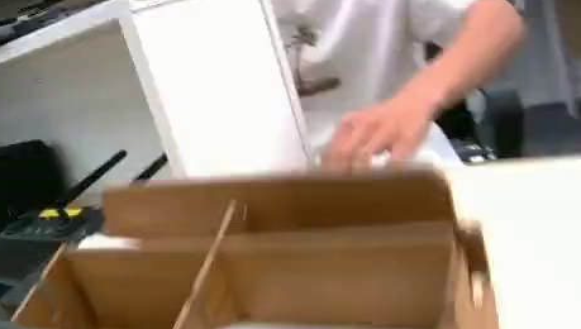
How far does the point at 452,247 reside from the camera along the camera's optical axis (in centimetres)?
18.9

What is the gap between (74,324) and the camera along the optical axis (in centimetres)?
27.9

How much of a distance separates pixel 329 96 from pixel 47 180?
1.564 ft

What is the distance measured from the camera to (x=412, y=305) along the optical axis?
0.667ft

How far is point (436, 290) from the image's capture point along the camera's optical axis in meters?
0.197

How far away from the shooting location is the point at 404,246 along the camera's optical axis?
19.7cm

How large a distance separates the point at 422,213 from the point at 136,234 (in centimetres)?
14.8

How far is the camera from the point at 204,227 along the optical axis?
0.855ft

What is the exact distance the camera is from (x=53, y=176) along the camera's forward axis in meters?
0.754

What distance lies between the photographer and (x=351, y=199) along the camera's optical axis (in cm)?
22.3

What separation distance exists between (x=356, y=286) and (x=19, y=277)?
13.70 inches

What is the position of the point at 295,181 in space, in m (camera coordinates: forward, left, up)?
(0.233, -0.002, -0.007)

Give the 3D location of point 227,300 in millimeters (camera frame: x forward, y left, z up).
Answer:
(234, 28, -58)

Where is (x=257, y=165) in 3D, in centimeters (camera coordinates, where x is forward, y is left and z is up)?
(54.3, 3.4, 0.0)

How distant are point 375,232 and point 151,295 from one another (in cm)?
11.6

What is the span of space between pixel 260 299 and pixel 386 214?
65mm

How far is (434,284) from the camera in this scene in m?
0.197

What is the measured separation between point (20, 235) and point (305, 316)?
0.398 m
